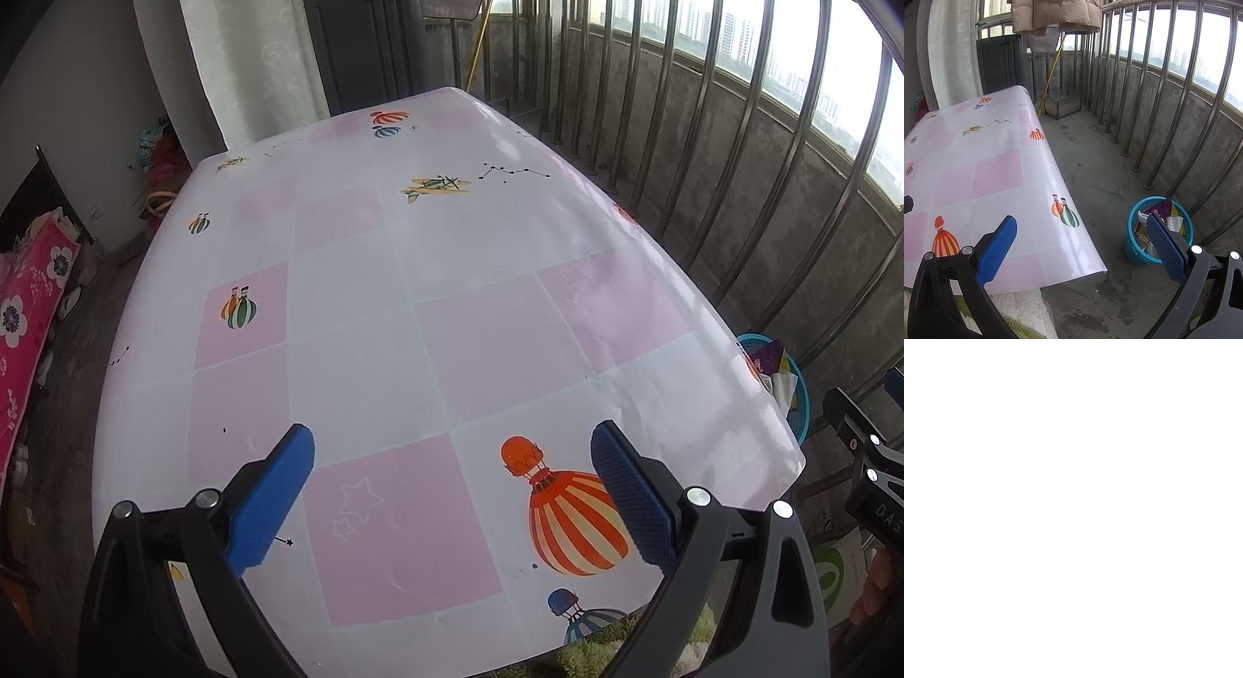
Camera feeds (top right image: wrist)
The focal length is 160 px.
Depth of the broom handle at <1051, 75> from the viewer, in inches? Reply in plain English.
The camera sees the broom handle at <1051, 75> at a depth of 50.7 inches.
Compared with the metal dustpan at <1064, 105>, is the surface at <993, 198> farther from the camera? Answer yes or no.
no
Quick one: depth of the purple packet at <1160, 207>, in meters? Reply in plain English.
Measured from the camera, the purple packet at <1160, 207> is 0.470 meters away.
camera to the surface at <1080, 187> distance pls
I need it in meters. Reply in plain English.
Along the camera's viewing axis, the surface at <1080, 187> is 0.853 meters out.
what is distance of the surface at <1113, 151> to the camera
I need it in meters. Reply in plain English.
The surface at <1113, 151> appears at a camera distance of 1.080 meters.
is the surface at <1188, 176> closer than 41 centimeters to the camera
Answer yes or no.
no
